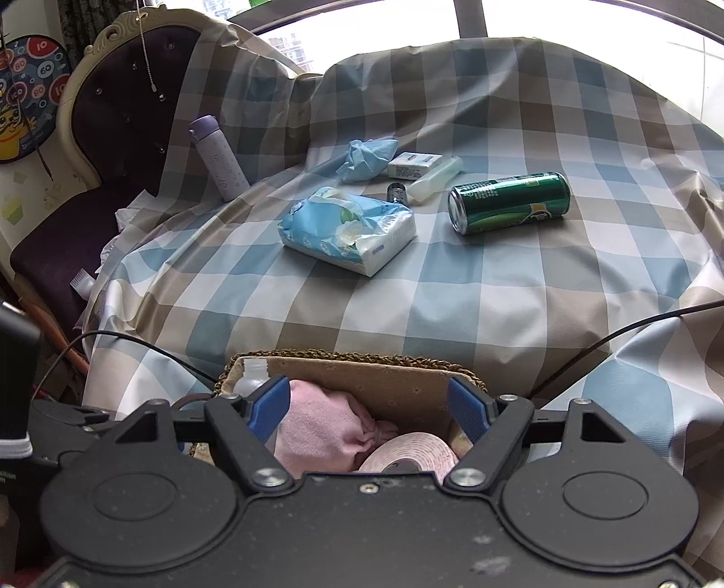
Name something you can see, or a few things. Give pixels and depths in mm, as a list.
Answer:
- small white box (414, 163): 474 mm
- pink pouch (321, 429): 254 mm
- purple flask (219, 158): 580 mm
- basket (362, 359): 273 mm
- crumpled blue cloth (367, 154): 499 mm
- large blue tissue pack (349, 230): 340 mm

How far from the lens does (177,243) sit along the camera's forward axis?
526 millimetres

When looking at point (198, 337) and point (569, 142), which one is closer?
point (198, 337)

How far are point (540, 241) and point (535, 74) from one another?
395 millimetres

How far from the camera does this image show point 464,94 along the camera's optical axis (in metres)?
0.515

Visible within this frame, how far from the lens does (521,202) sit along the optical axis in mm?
329

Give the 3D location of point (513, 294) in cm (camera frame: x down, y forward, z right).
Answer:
(-0.5, 28.8, 13.1)

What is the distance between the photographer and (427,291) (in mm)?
316

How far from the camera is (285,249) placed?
423 millimetres

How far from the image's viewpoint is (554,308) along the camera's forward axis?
0.876 feet

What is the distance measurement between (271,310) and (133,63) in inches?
28.58

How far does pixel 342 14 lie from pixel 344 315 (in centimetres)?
87.1

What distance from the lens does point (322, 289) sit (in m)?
0.350

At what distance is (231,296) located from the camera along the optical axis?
38.0 centimetres

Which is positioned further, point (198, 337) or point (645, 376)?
point (198, 337)

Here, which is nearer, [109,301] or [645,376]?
[645,376]

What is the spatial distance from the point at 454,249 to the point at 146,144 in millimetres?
731

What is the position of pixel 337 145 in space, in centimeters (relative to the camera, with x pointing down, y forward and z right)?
(-30.6, 62.2, -6.3)
